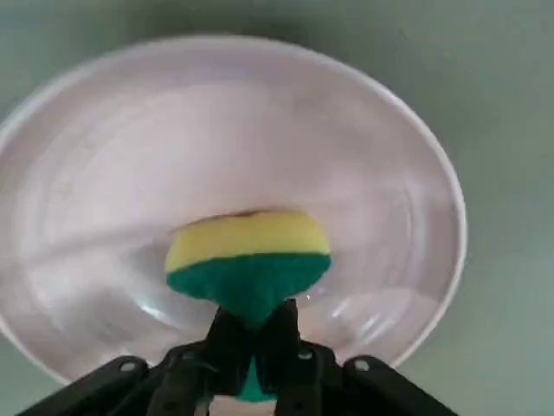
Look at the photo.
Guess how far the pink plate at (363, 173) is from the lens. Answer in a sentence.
The camera depth at the pink plate at (363, 173) is 0.139 metres.
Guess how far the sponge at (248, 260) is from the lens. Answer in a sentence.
The camera depth at the sponge at (248, 260) is 0.138 metres.
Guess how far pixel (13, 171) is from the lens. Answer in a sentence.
The camera depth at pixel (13, 171) is 0.114 metres.
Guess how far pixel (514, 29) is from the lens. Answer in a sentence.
The camera depth at pixel (514, 29) is 0.122 metres.
